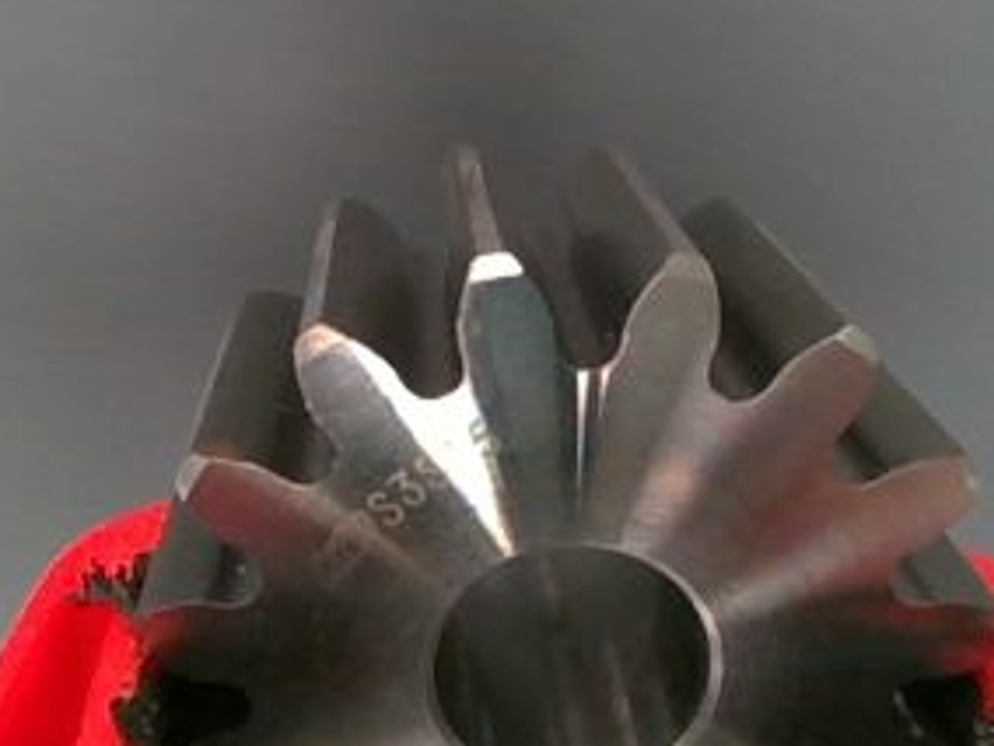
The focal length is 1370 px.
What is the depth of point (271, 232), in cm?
19.2
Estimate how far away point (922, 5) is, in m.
0.185
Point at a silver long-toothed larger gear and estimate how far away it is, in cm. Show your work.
Position in the image: (568, 607)
Opposite edges: (189, 463), (914, 711)
Apparent size = sqrt((914 - 189)^2 + (711 - 463)^2) = 766 px
Physical size: about 4.4 cm
Distance from the camera = focal length * physical size / apparent size = 1370 * 4.4 / 766 = 7.9 cm
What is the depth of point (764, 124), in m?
0.191
